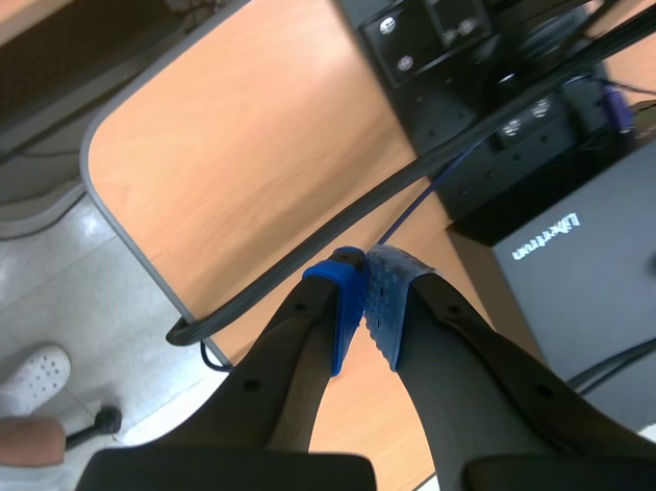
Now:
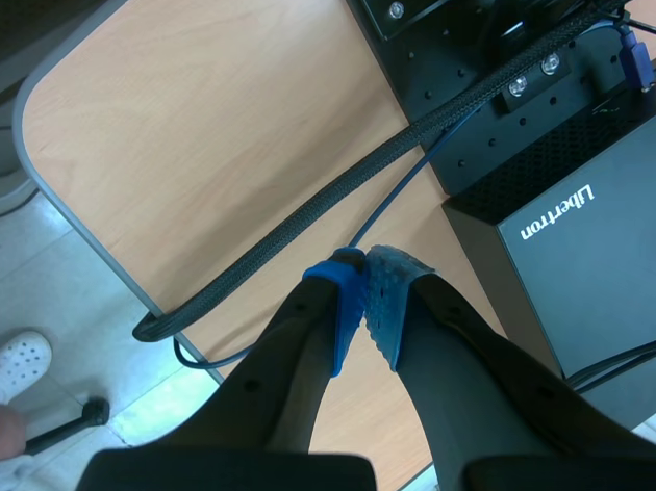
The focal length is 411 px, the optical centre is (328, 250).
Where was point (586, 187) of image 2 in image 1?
[572, 215]
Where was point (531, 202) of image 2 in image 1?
[524, 226]
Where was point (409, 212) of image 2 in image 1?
[416, 235]
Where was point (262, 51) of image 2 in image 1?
[291, 95]
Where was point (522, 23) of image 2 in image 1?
[514, 74]
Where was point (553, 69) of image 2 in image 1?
[543, 112]
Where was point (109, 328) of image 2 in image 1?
[126, 344]
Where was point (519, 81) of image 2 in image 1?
[513, 122]
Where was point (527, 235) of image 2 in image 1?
[519, 256]
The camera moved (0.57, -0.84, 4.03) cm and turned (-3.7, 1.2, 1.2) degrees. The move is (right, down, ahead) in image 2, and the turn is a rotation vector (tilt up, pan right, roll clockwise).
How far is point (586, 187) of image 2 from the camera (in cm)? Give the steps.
Same point in image 1: (572, 215)
Lens distortion: small
Corrected for the turn = (572, 215) rotated by (3.7, -1.2, -1.2) degrees = (561, 184)
Shift in x = 561 - 586 = -25 px
Pixels from centre = 561 - 328 = 233 px
Depth = (focal length * move right - pixels from centre * move ahead) / shift = (411 * 0.57 - 233 * 4.03) / (-25) = (234.27 - 938.99) / (-25) = -704.72 / (-25) = 28.2 cm
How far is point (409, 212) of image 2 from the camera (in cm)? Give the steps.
Same point in image 1: (416, 235)
Lens distortion: small
Corrected for the turn = (416, 235) rotated by (3.7, -1.2, -1.2) degrees = (407, 207)
Shift in y = 207 - 212 = -5 px, too small to triangulate
Estimated depth ≈ 33.4 cm
